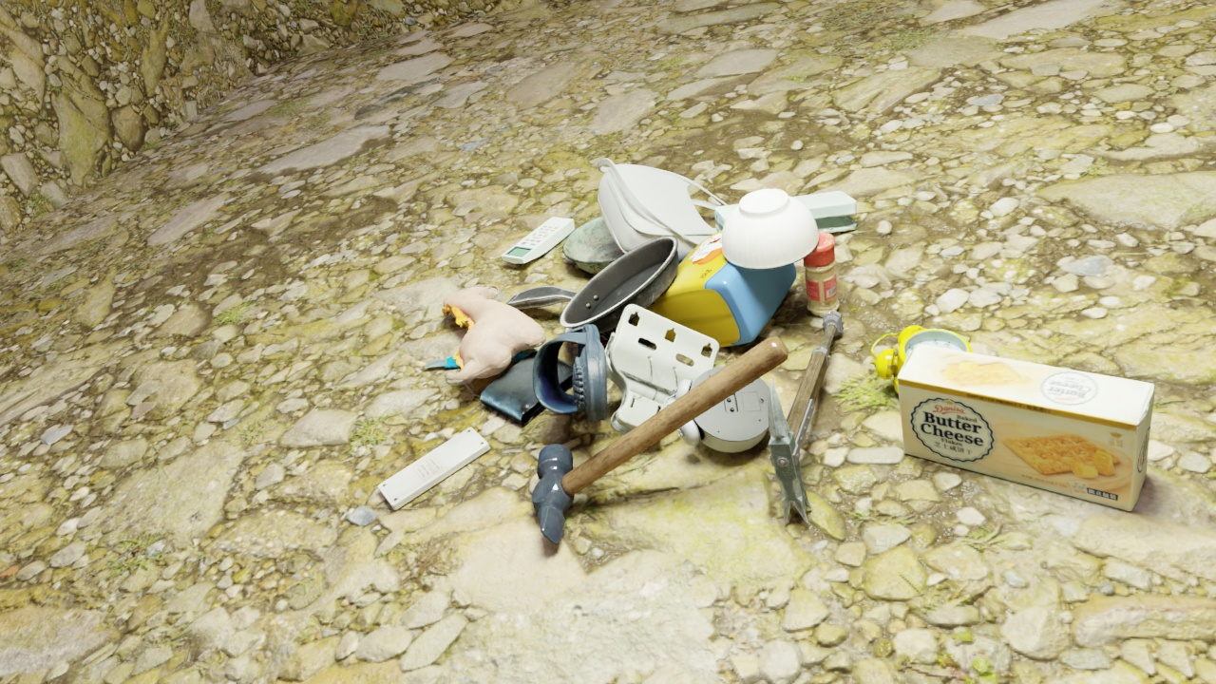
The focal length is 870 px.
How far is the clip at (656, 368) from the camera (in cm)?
102.4
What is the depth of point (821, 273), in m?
1.070
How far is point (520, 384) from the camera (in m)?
1.127
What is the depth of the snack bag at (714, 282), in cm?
116.4
